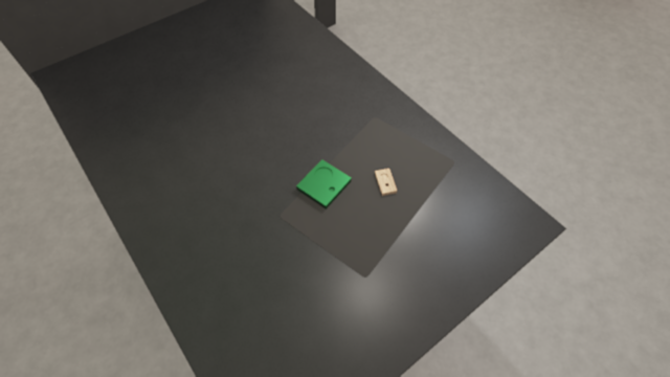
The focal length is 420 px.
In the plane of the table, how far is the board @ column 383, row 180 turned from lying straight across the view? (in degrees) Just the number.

78

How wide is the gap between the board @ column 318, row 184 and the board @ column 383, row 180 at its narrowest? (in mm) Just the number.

72

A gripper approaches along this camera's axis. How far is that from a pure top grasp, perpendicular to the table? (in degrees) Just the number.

33

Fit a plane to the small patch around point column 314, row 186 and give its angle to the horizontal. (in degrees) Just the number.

1

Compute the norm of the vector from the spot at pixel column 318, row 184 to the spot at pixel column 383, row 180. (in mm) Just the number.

181

